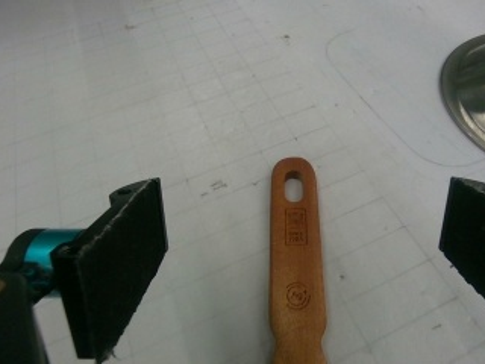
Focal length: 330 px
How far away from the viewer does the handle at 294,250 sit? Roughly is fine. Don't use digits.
six inches
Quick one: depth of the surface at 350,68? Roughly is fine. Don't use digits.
nine inches
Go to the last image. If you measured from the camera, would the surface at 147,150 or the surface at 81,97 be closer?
the surface at 147,150
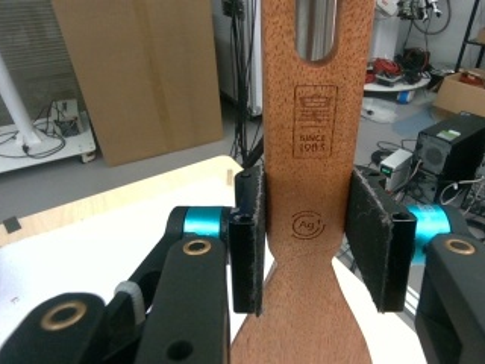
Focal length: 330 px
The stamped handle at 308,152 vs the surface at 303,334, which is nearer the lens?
the stamped handle at 308,152
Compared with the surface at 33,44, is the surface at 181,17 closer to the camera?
yes
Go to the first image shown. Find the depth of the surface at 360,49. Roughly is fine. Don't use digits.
ten inches
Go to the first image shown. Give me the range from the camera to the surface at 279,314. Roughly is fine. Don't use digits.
five inches
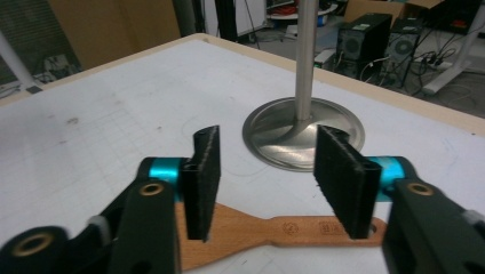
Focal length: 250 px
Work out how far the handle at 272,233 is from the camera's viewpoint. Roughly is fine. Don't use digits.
eight inches
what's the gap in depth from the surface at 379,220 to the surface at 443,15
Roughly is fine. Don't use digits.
seventy-eight inches
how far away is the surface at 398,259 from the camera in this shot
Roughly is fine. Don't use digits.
three inches
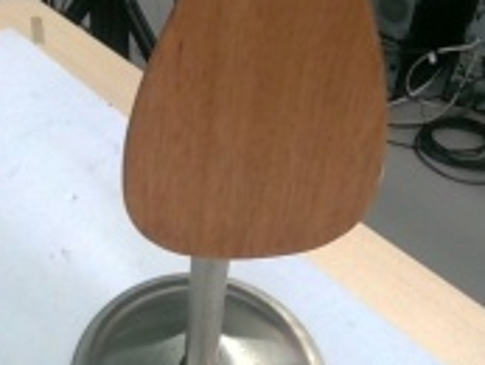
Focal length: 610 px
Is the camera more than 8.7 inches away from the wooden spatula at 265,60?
no
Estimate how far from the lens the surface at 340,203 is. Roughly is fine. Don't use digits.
eight inches
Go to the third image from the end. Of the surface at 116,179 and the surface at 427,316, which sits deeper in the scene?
the surface at 116,179
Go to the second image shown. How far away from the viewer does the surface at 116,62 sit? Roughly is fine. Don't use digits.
sixty-eight inches
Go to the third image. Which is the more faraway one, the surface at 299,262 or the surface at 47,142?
the surface at 47,142
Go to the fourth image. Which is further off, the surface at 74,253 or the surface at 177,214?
the surface at 74,253
